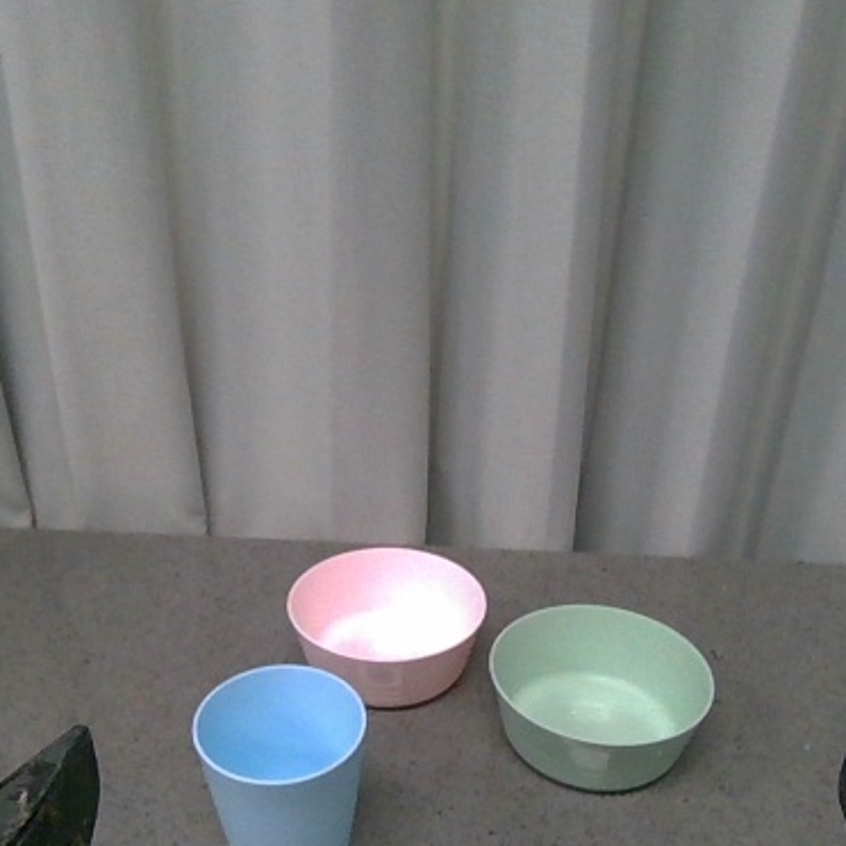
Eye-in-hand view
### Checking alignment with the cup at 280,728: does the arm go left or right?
left

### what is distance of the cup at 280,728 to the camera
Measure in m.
0.45m

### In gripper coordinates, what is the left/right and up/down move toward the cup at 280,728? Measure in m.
left by 0.06m, then down by 0.23m

